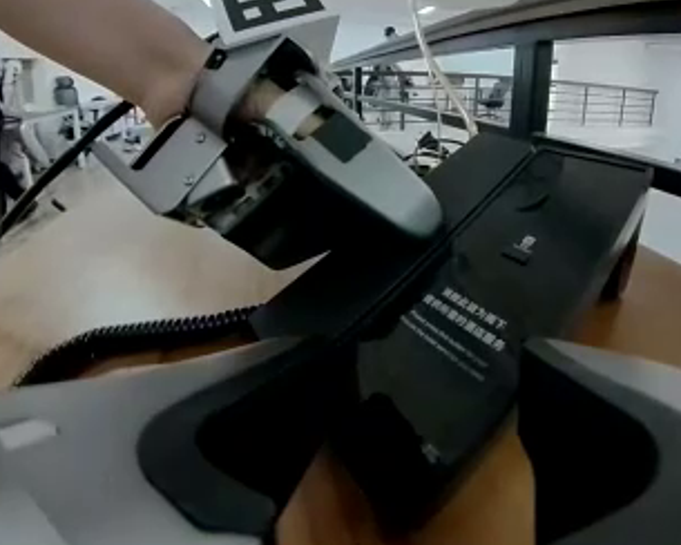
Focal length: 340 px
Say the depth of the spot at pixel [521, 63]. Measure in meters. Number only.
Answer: 0.435
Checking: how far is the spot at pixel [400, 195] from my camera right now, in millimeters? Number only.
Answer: 151
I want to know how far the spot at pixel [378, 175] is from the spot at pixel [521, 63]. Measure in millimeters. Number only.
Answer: 497
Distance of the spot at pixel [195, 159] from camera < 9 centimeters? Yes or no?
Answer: No
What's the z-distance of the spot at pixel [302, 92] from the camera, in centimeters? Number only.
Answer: 15.6
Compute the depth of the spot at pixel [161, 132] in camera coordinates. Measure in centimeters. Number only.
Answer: 16.6
